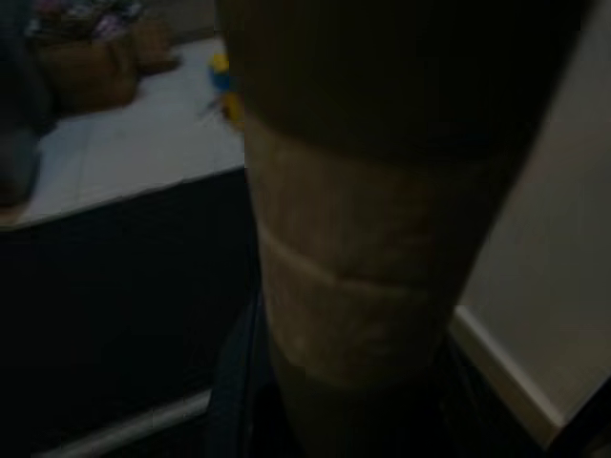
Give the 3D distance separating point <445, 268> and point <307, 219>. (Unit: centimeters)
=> Approximately 1.8cm.
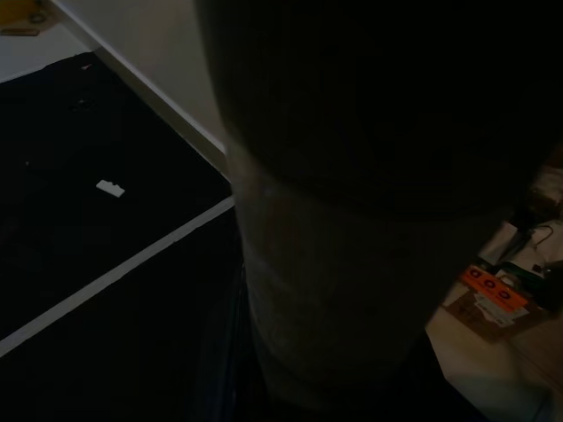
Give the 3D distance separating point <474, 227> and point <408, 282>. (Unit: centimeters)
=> Approximately 1.2cm.
